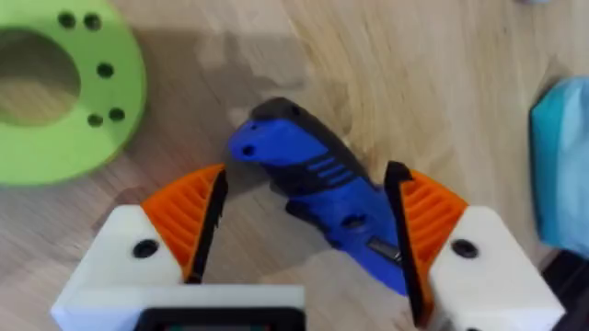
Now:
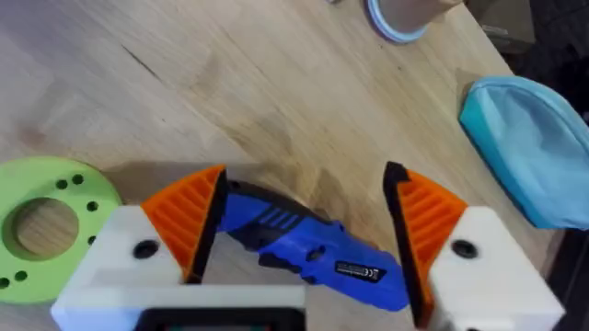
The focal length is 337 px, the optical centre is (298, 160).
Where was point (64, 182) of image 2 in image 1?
[72, 19]
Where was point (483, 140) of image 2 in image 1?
[545, 143]
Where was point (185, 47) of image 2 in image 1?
out of view
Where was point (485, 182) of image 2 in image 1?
[520, 186]
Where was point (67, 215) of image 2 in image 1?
[64, 70]
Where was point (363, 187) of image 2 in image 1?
[415, 153]
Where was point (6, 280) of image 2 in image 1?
out of view
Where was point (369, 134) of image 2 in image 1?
[444, 96]
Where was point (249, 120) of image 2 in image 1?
[330, 27]
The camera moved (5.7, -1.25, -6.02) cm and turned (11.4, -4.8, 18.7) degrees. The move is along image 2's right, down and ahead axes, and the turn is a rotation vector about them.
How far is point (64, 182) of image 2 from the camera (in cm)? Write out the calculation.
Match in image 1: (72, 19)
Lens distortion: small
Corrected for the turn = (72, 19) rotated by (-11.4, 4.8, -18.7) degrees = (99, 163)
Parallax in x = 99 − 64 = 35 px
Pixels from centre = 99 − 298 = -199 px
Depth = (focal length × move right − pixels from centre × move ahead) / parallax = (337 × 5.7 − (-199) × (-6.02)) / 35 = (1920.9 − 1197.98) / 35 = 722.92 / 35 = 20.7 cm
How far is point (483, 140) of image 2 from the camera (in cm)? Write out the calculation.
Match in image 1: (545, 143)
Lens distortion: small
Corrected for the turn = (545, 143) rotated by (-11.4, 4.8, -18.7) degrees = (578, 123)
Parallax in x = 578 − 483 = 95 px
Pixels from centre = 578 − 298 = 280 px
Depth = (focal length × move right − pixels from centre × move ahead) / parallax = (337 × 5.7 − 280 × (-6.02)) / 95 = (1920.9 − (-1685.6)) / 95 = 3606.5 / 95 = 38.0 cm
